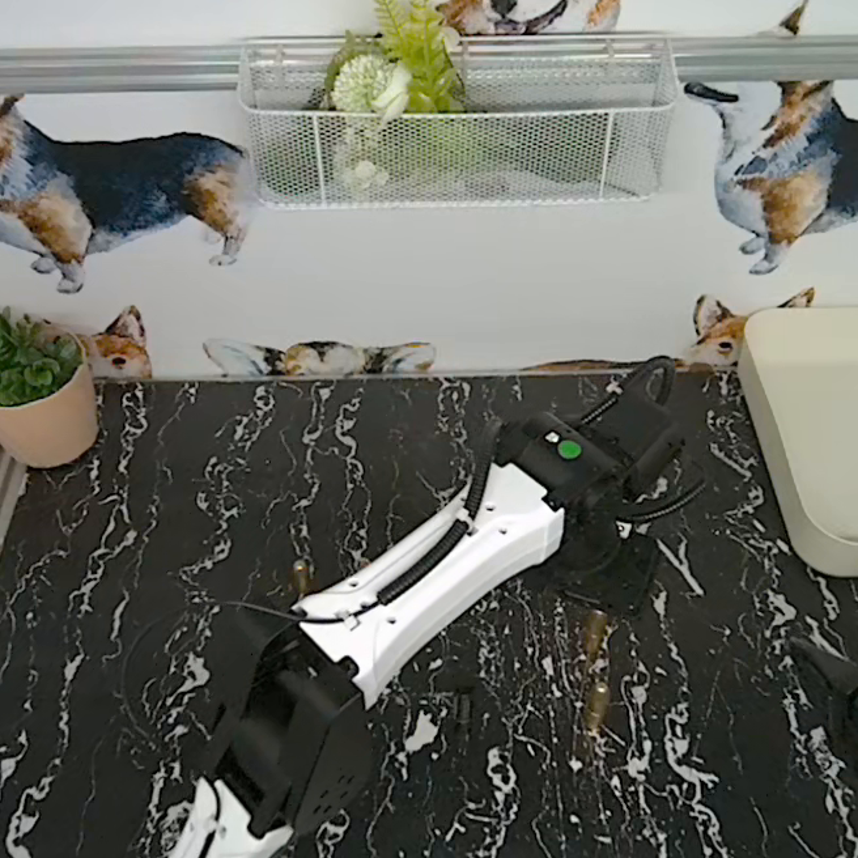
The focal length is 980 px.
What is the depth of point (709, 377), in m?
1.249
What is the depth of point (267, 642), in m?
0.553
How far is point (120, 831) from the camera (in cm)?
88.1
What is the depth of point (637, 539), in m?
0.798
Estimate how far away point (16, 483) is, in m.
1.151
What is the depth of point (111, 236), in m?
1.108
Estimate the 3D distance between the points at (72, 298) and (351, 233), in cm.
34.9
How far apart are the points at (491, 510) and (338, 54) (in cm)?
50.8
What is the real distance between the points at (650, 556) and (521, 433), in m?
0.201
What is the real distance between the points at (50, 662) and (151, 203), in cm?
50.3
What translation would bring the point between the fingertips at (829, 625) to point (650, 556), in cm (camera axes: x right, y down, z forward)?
-9.6, -3.6, 12.2
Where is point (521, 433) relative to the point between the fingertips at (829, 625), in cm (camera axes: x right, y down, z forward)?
-21.2, -13.1, -1.1
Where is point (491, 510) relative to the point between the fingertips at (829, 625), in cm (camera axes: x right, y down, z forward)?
-23.4, -8.1, -5.1
